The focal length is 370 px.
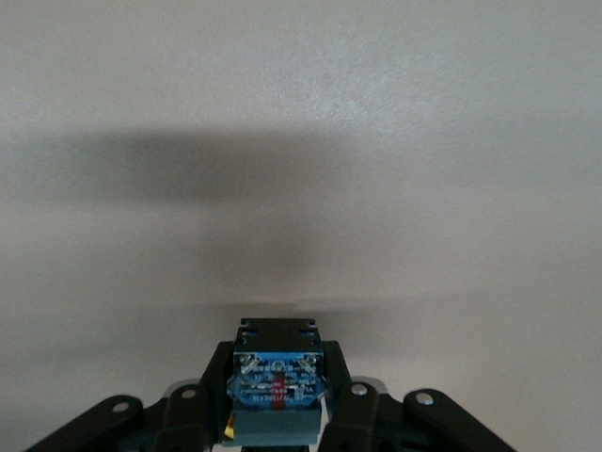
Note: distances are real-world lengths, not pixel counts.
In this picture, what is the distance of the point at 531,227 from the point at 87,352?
0.220 meters

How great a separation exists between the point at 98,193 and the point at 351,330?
0.131m

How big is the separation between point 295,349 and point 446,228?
0.288 ft

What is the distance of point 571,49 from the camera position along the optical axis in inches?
5.89

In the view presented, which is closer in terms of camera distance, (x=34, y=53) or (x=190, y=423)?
(x=190, y=423)

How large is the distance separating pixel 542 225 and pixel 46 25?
225mm

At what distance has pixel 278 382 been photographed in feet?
0.443

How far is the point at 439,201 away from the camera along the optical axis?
6.45 inches

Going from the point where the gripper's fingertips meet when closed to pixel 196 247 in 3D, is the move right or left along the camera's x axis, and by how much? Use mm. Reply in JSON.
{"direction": "left", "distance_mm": 37}

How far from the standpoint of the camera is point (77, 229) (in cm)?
15.8

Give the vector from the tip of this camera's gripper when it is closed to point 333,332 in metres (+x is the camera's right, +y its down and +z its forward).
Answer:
(0.026, -0.008, 0.014)

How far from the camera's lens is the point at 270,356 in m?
0.134

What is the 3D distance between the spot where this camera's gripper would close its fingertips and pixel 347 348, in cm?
3.7

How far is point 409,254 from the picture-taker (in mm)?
170

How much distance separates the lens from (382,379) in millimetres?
187

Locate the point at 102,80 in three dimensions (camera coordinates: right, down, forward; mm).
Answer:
(-80, -58, 143)

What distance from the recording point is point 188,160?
0.503 ft

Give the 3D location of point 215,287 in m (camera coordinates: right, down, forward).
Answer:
(-0.040, 0.028, 0.169)

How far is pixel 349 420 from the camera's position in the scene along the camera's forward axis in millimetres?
97

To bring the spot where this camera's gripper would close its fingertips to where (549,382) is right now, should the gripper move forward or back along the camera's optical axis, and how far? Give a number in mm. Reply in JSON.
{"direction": "forward", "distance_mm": 29}

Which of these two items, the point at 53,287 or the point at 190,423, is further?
the point at 53,287

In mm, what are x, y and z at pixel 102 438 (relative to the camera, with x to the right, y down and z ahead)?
(-53, 56, 95)

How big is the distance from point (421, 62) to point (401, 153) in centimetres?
3.7

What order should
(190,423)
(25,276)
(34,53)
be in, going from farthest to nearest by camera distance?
1. (25,276)
2. (34,53)
3. (190,423)

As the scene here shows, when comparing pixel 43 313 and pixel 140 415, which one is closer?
pixel 140 415

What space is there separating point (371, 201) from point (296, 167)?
3.6 cm

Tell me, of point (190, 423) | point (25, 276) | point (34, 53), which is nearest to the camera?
point (190, 423)
